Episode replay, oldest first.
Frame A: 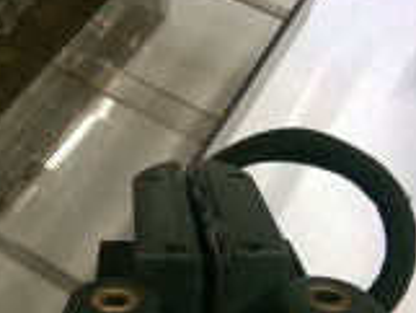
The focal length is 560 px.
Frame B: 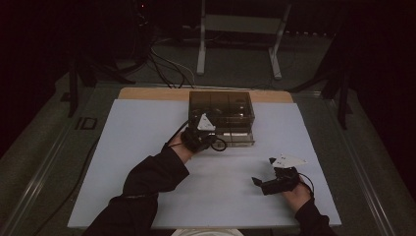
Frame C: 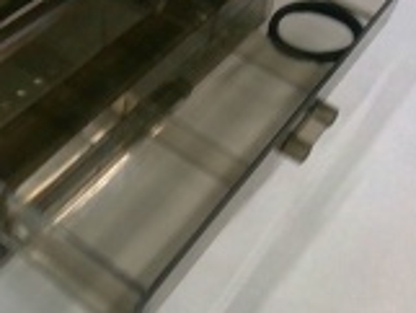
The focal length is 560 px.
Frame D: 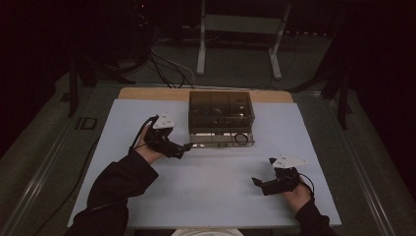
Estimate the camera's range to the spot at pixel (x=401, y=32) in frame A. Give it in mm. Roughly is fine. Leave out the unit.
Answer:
288
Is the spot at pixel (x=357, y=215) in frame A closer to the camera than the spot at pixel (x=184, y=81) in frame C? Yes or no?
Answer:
yes
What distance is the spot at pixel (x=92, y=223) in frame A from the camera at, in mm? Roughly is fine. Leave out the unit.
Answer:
220
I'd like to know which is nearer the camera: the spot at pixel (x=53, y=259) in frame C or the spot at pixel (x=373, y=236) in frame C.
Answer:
spot at pixel (x=53, y=259) in frame C
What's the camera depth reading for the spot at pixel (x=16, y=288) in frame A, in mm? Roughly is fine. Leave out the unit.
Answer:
203
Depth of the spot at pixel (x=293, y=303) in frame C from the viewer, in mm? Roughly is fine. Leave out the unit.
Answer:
242
